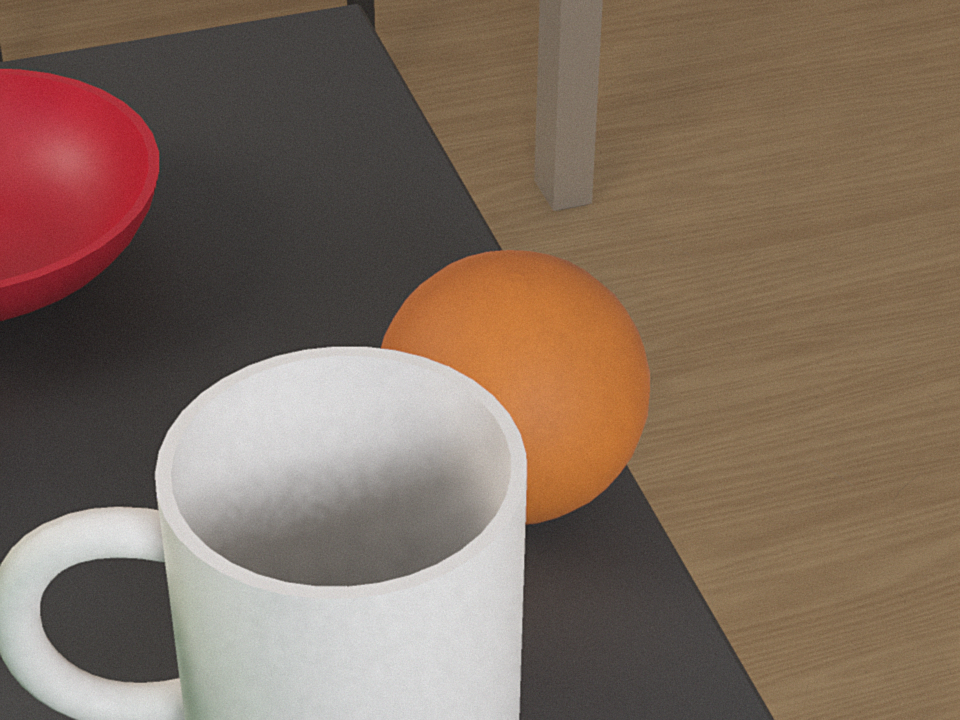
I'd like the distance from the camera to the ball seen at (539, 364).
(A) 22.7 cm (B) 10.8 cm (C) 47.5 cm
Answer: C
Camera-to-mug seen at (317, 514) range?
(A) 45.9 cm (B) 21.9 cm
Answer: A
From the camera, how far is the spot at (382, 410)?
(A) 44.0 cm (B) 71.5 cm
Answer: A
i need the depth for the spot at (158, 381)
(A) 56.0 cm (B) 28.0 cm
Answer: A
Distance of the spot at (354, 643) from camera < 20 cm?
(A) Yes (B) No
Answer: B
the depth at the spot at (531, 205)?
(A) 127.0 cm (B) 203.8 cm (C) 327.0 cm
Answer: B
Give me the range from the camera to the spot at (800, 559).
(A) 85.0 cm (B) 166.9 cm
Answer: B
